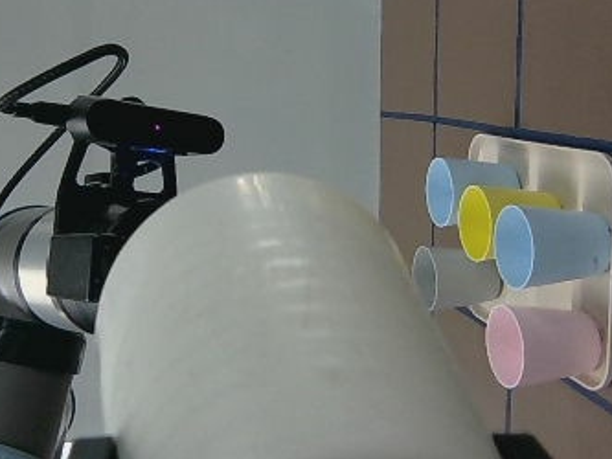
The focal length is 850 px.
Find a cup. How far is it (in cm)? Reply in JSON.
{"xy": [537, 346], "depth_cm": 75.9}
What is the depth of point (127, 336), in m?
0.159
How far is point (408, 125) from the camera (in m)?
1.260
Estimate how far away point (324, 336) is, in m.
0.135
